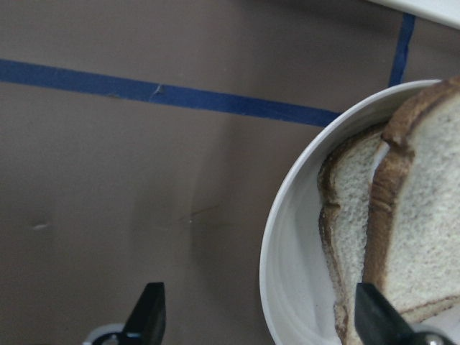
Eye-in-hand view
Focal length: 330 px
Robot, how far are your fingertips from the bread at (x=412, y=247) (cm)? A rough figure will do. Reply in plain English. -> The gap between the jaw tips and the bread at (x=412, y=247) is about 9 cm.
